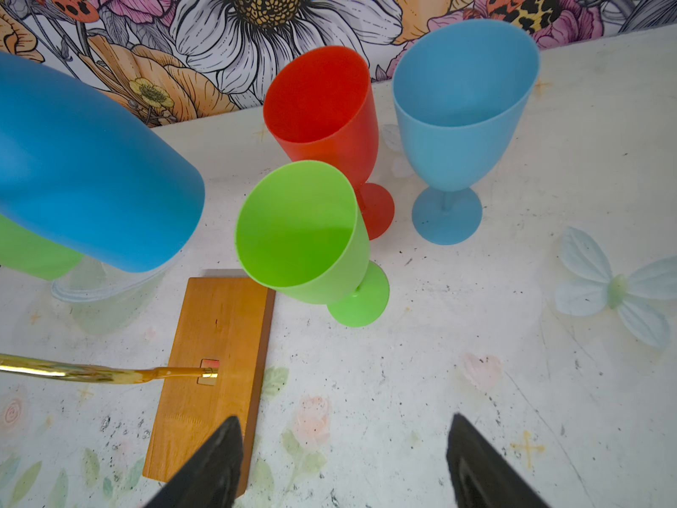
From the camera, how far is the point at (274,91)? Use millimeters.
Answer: It's 228 millimeters away.
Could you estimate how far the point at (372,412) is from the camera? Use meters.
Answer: Depth: 0.277 meters.
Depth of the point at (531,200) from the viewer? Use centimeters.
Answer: Looks like 30.2 centimeters.
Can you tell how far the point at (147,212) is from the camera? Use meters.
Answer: 0.160 meters or so.
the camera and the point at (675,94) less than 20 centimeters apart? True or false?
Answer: false
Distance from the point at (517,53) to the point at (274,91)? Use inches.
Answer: That's roughly 6.6 inches.
